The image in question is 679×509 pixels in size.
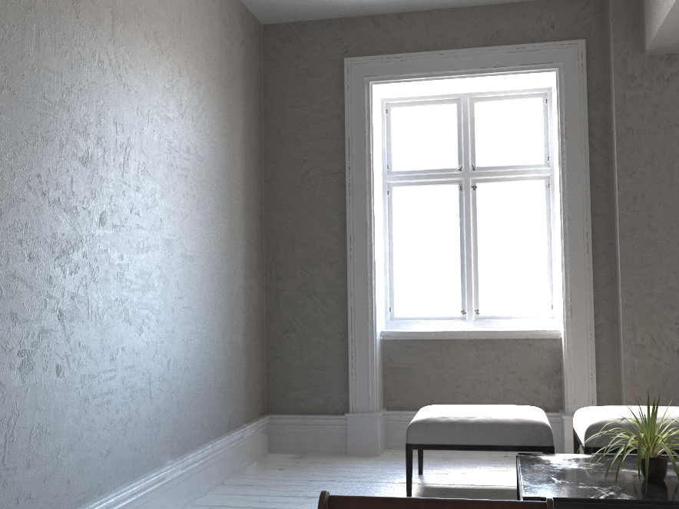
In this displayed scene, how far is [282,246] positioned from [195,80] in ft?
4.94

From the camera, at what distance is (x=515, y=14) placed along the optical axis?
16.2 feet

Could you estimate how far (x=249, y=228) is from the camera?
498 centimetres

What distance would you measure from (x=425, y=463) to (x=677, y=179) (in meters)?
2.57

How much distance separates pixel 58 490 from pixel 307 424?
96.7 inches

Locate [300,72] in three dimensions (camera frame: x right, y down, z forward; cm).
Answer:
(-29, -140, 529)

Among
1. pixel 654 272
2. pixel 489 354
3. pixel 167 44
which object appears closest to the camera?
pixel 167 44

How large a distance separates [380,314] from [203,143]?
6.12 ft

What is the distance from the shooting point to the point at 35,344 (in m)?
2.71

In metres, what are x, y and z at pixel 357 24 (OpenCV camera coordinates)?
(0.14, -1.75, 5.22)

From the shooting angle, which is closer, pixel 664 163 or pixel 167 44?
pixel 167 44

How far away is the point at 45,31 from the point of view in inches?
112

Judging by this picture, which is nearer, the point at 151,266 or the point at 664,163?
the point at 151,266

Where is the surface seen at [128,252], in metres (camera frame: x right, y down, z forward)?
(-1.02, -0.01, 3.39)

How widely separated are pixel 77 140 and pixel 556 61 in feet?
11.0

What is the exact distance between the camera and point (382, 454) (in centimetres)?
496

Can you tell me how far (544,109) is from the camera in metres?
5.23

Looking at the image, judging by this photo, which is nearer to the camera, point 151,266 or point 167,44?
point 151,266

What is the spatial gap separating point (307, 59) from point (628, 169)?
2510 mm

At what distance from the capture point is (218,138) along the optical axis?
4500 millimetres

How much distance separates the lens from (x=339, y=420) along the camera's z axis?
5004 millimetres

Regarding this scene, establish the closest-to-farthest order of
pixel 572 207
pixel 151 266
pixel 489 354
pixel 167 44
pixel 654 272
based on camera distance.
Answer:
pixel 151 266, pixel 167 44, pixel 654 272, pixel 572 207, pixel 489 354

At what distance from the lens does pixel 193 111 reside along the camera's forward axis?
416cm
